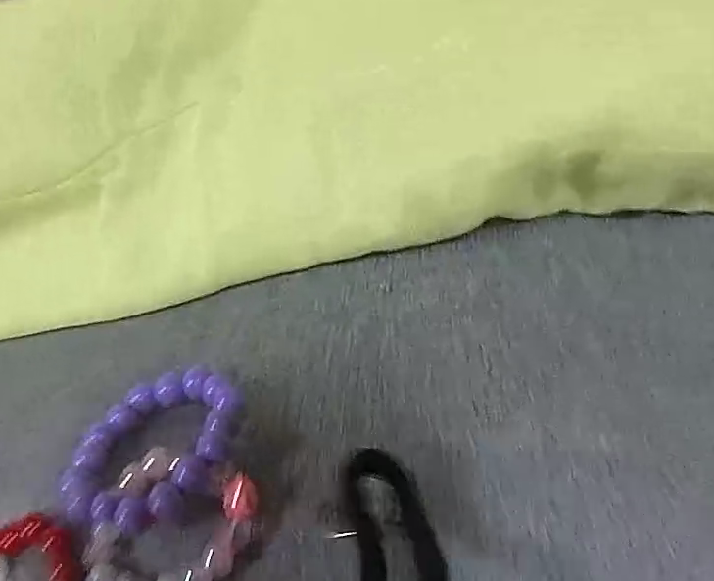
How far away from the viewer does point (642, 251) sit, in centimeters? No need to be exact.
20cm or so.
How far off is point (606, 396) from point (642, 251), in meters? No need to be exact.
roughly 0.07m
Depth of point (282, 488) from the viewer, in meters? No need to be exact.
Close to 0.15m.
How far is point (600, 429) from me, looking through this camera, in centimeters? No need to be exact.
I'd say 15cm.
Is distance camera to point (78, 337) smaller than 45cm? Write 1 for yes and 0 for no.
1
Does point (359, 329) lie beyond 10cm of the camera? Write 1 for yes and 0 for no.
1
